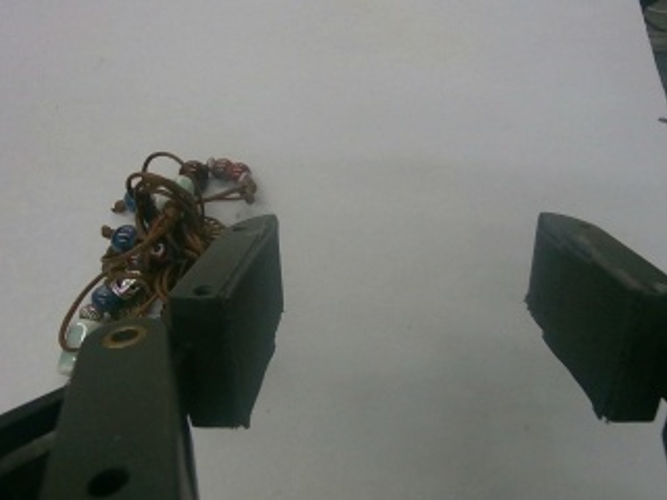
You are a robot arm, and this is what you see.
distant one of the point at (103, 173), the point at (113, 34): point at (113, 34)
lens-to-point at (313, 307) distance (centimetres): 14.3
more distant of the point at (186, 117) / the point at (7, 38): point at (7, 38)
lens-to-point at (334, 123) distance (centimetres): 18.3
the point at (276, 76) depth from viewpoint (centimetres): 20.2
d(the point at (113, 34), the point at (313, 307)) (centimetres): 18.2
